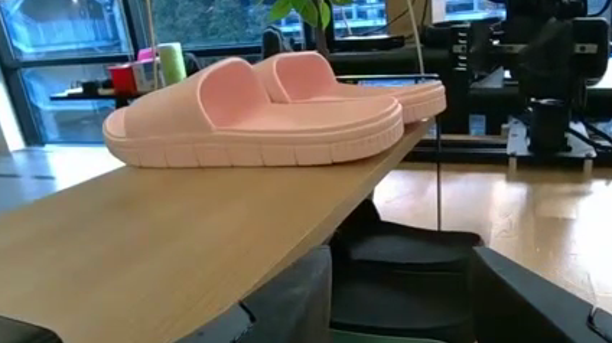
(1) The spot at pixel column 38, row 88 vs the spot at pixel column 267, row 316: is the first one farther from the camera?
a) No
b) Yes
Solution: b
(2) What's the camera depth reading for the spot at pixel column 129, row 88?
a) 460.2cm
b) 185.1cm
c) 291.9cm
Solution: c
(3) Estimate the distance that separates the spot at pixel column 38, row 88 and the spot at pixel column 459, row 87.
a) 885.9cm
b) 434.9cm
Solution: b
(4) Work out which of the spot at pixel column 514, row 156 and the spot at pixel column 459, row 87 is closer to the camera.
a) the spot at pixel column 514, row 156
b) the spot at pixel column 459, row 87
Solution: a
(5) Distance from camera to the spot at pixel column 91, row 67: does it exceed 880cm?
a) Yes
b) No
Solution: b
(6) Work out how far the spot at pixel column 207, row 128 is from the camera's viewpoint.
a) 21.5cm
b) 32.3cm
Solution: b
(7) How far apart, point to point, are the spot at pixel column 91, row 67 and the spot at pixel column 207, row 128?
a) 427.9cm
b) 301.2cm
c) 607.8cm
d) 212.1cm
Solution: a
